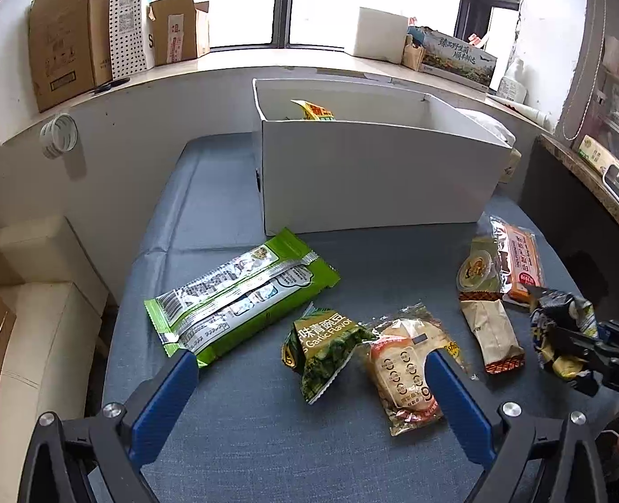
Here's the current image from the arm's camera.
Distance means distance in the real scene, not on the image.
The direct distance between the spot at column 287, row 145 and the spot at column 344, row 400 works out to 19.7 cm.
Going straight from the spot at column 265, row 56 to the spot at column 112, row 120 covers 37.1 cm.
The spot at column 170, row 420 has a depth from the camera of 7.4 cm.
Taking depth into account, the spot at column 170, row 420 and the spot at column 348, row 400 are 13.1 cm apart.
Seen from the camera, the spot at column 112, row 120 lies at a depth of 38.7 cm.
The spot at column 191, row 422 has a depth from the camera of 14.8 cm.
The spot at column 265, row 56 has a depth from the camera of 52.8 cm.
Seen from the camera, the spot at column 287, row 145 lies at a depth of 21.0 cm.
